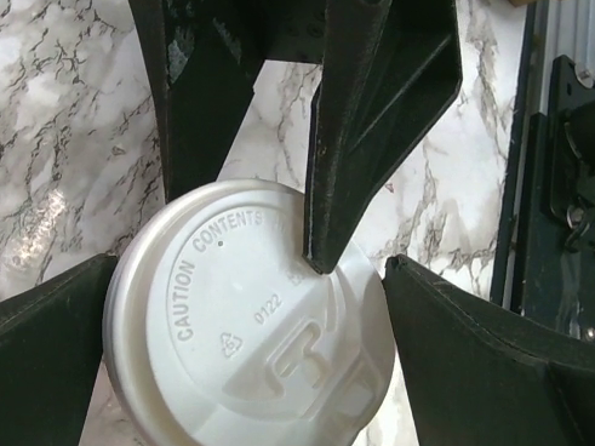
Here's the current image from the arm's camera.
[request] Which is at less depth: the surface at (38, 15) or the surface at (347, 242)?
[reply] surface at (347, 242)
[request] In this image, is the surface at (274, 312) over 7 cm away from the camera?
[reply] yes
[request] Roughly how far is the surface at (38, 15) from the surface at (555, 109) in the actual scene? In cm, please. A rough figure will do. Just the number.
[reply] 45
[request] Determine the additional camera distance of the surface at (555, 109) over the surface at (435, 17). In cm, please. A rough figure will do. Just the number.
[reply] 33
[request] What is the direct line distance between the surface at (347, 242) and the surface at (309, 428)? In cm, please. A rough figure will do. Just the number.
[reply] 5
